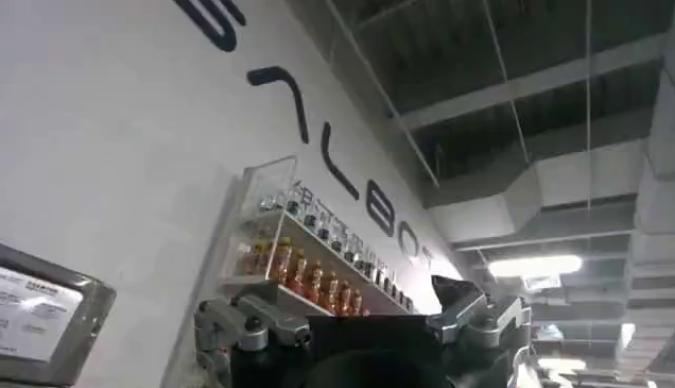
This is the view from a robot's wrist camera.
Prompt: is pixel [260, 208] more distant from the lens than pixel [359, 155]
Response: No

Prompt: Of pixel [295, 29] and pixel [618, 200], which is a longer way from the camera?
Response: Pixel [618, 200]

Prompt: quick q: pixel [552, 187] under 560 centimetres from the cam?
Response: Yes

Prompt: Roughly how far is pixel [295, 29] from pixel [359, 155] in the actual scene? (in centimeters) Roughly is fine. Spell it out.
Response: Seventy-three centimetres

Prompt: Depth of pixel [548, 153] from the viewer? (in centimeters) Roughly is fine. Spell it out.
Response: Two hundred thirty-seven centimetres

Prompt: Please compute the straight-line distance between pixel [548, 153] and pixel [552, 187]. (in centimeters) Roughly is fine. Spell it out.
Response: Thirty-one centimetres

Prompt: At what distance from the camera does pixel [632, 175] appear? (in centimeters) Roughly is fine. Spell it out.
Response: Two hundred twenty-five centimetres

